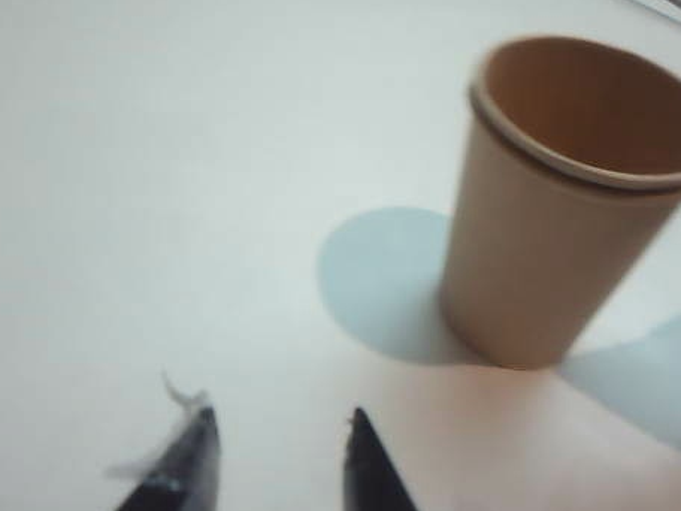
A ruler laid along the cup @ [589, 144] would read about 4.3 inches.
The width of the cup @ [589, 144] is 2.4 inches.
